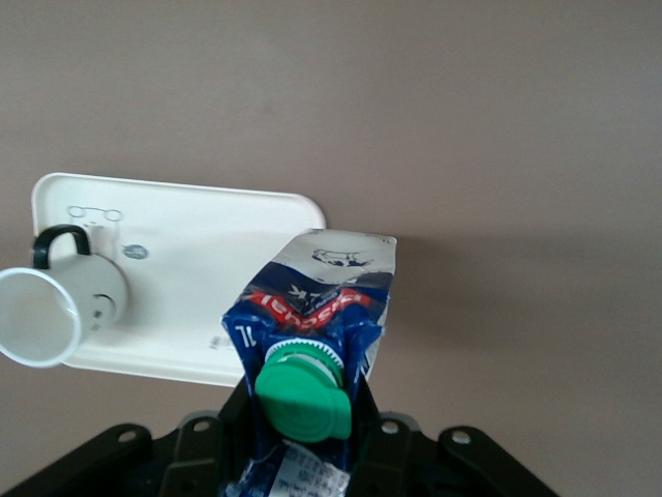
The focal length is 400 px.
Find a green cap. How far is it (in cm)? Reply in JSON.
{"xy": [304, 401], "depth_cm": 12.7}
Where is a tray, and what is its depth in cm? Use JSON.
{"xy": [187, 245], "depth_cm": 42.5}
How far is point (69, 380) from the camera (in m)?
0.481
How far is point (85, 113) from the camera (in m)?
0.407
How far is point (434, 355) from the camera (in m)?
0.438
